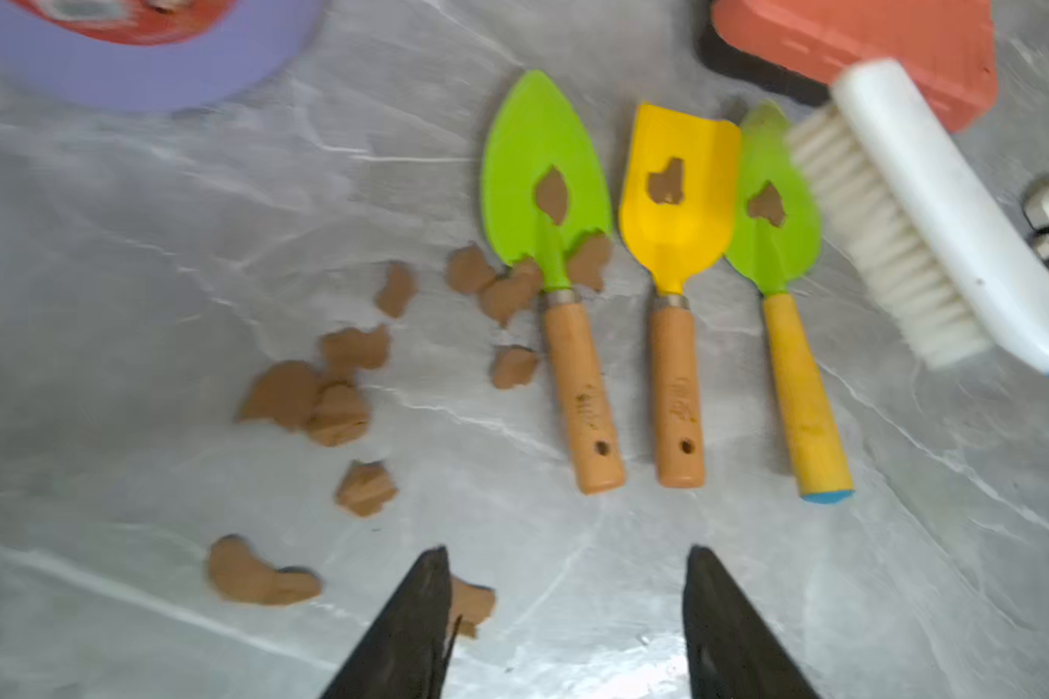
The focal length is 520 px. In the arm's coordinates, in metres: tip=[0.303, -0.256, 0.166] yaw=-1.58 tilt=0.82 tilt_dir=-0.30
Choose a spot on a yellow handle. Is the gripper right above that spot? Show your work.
Yellow handle: pixel (803, 395)
Spot straight below the gripper: (467, 514)
Offset right in the picture ≈ 0.165 m
Offset up in the picture ≈ 0.052 m
Picture right, in the arm's axes = (cos(yaw), sin(yaw)) = (cos(-1.58), sin(-1.58)) = (-0.009, -1.000)
Picture up, in the arm's axes = (-sin(yaw), cos(yaw)) = (1.000, -0.009)
Move = offset right × picture right + offset up × picture up = 0.165 × (-0.009, -1.000) + 0.052 × (1.000, -0.009) = (0.051, -0.165) m
Goal = tip + move = (0.303, -0.256) + (0.051, -0.165) = (0.354, -0.421) m
Distance to move = √(0.051² + (-0.165)²) = 0.173 m
Lined up (within 0.02 m)? 0.173 ≥ 0.02, so no
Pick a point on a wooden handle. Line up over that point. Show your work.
Wooden handle: pixel (581, 391)
Spot straight below the gripper: (467, 514)
Offset right in the picture ≈ 0.044 m
Offset up in the picture ≈ 0.049 m
Picture right, in the arm's axes = (cos(yaw), sin(yaw)) = (cos(-1.58), sin(-1.58)) = (-0.009, -1.000)
Picture up, in the arm's axes = (-sin(yaw), cos(yaw)) = (1.000, -0.009)
Move = offset right × picture right + offset up × picture up = 0.044 × (-0.009, -1.000) + 0.049 × (1.000, -0.009) = (0.049, -0.044) m
Goal = tip + move = (0.303, -0.256) + (0.049, -0.044) = (0.352, -0.300) m
Distance to move = √(0.049² + (-0.044)²) = 0.066 m
Lined up before moving (within 0.02 m)? 0.066 ≥ 0.02, so no
